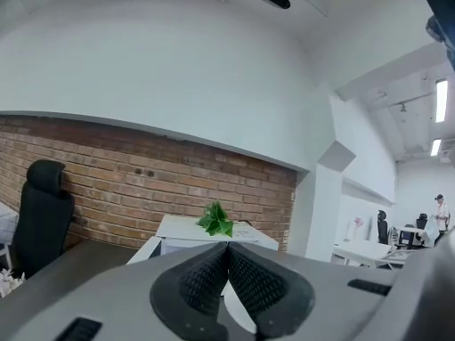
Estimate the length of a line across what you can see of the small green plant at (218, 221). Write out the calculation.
Real size ≈ 13.8 cm
Edge pixels: (205, 210), (232, 234)
Apparent size = √((232 − 205)² + (234 − 210)²) = 36 px
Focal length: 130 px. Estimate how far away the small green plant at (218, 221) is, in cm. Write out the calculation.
Depth = focal length × real size ÷ apparent size = 130 × 13.8 ÷ 36 = 49.8 cm
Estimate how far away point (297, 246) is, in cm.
89.0
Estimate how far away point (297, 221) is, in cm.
95.3
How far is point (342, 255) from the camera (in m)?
0.987
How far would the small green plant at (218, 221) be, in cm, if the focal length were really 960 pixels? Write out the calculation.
Depth = focal length × real size ÷ apparent size = 960 × 13.8 ÷ 36 = 368.0 cm
